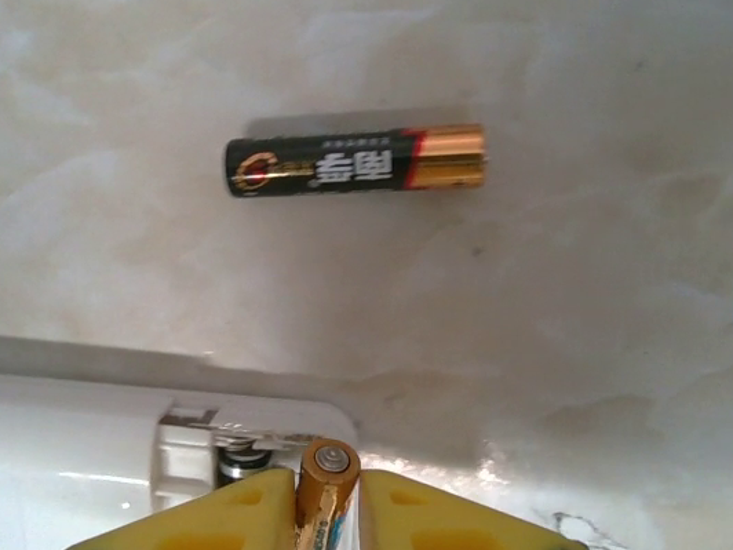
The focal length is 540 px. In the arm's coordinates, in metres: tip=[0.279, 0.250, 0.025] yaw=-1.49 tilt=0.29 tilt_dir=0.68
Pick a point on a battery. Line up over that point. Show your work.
Battery: pixel (429, 157)
Where the gripper would land: (327, 496)
Gap right in the image ≈ 0.016 m
Gap up in the image ≈ 0.057 m
Image right, in the arm's axes = (cos(yaw), sin(yaw)) = (cos(-1.49), sin(-1.49)) = (0.081, -0.997)
Image up, in the arm's axes = (-sin(yaw), cos(yaw)) = (0.997, 0.081)
Move = gap right · image right + gap up · image up = 0.016 · (0.081, -0.997) + 0.057 · (0.997, 0.081) = (0.058, -0.011) m
Target = tip + move = (0.279, 0.250) + (0.058, -0.011) = (0.337, 0.239) m
Distance to move = √(0.058² + (-0.011)²) = 0.059 m
Lined up before moving (within 0.02 m)? 0.059 ≥ 0.02, so no
